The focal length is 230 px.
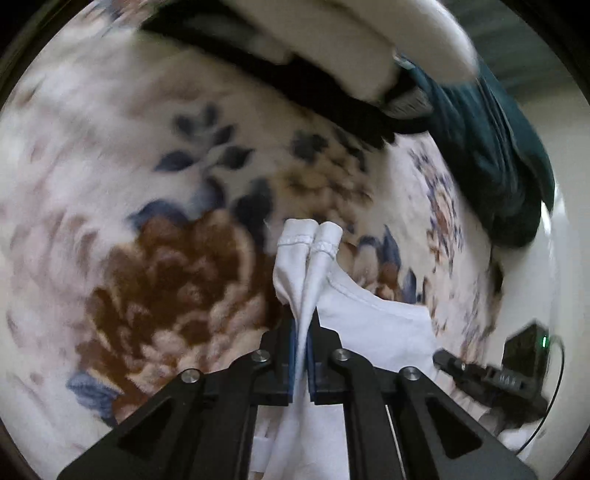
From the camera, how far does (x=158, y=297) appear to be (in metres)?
0.104

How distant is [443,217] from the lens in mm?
335

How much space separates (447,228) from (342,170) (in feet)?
0.890

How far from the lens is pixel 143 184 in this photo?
0.105 meters

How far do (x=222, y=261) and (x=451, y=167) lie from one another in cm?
51.0

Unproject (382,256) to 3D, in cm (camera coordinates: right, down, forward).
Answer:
(8.8, 0.5, 22.0)

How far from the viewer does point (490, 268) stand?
599mm

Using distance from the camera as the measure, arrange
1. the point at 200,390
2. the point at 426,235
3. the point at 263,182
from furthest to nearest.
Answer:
the point at 426,235
the point at 263,182
the point at 200,390

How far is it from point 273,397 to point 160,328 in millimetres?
76

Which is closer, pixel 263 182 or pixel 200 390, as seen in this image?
pixel 200 390

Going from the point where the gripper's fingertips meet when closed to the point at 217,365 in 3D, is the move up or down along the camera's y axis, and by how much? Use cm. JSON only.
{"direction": "down", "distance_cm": 3.3}

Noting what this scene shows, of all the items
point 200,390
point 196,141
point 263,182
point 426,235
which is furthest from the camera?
point 426,235

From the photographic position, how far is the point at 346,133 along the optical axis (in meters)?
0.213

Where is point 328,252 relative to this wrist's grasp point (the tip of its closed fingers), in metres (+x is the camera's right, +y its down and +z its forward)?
(0.019, -0.034, 0.003)

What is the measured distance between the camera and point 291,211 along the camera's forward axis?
0.530 feet

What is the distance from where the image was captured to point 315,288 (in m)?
0.122

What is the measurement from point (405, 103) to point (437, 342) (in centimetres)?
33.7

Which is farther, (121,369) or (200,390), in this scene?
(121,369)

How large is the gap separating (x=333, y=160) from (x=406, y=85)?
111 mm

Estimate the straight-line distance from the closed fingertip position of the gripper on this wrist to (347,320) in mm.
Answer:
51

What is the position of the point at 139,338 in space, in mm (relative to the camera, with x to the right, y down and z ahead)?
(-85, 47, 94)

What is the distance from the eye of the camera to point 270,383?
0.226 feet

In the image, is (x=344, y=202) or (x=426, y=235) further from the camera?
(x=426, y=235)

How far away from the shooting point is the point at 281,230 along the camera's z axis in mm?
155

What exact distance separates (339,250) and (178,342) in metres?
0.137

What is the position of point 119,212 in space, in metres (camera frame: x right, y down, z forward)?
(-0.098, -0.021, 0.095)

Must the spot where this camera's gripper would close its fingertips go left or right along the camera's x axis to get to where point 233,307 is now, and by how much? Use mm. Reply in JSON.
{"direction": "left", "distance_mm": 37}
